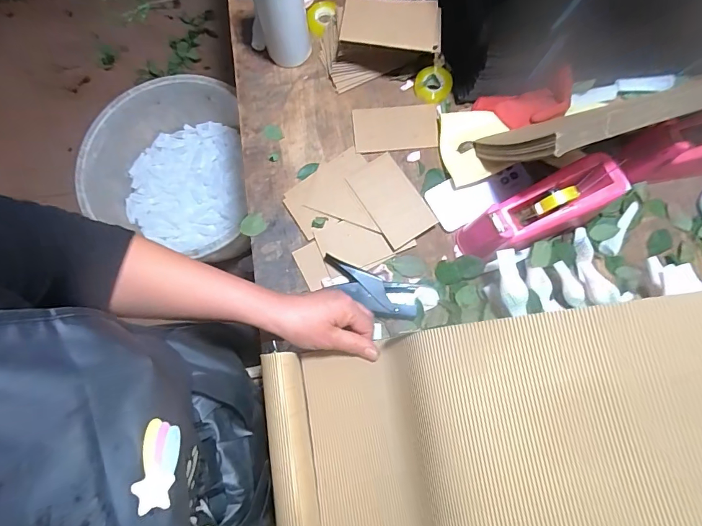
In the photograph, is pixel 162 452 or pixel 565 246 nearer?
pixel 162 452

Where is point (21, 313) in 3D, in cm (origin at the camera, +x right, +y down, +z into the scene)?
(-18.1, 2.8, 22.4)

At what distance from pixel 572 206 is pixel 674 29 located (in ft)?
0.873

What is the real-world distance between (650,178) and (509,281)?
0.298 metres

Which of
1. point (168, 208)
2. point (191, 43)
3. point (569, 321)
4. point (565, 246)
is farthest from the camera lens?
point (191, 43)

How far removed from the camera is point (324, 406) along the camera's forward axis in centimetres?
48.3

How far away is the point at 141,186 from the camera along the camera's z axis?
1.286 meters

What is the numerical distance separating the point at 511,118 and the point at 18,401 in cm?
66.4

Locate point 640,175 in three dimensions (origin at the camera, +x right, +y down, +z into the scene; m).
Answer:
(0.423, -0.127, 0.598)

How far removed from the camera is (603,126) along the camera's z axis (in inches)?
17.03

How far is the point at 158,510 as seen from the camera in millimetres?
232

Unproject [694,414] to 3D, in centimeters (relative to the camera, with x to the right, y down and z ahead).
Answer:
(29.0, 12.7, 34.4)

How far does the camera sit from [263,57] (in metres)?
0.687

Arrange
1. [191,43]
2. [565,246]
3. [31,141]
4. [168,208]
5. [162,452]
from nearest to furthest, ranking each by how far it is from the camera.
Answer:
[162,452] < [565,246] < [168,208] < [191,43] < [31,141]

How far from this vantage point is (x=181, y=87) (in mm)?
1174

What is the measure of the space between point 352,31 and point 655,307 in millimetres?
520

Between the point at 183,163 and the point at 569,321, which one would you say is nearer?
the point at 569,321

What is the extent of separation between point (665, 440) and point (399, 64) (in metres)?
0.593

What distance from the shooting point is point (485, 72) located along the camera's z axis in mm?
592

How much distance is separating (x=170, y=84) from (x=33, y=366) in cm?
115.2

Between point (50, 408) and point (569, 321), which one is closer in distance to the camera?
point (50, 408)

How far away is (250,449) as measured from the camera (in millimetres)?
422

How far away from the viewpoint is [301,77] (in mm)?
679
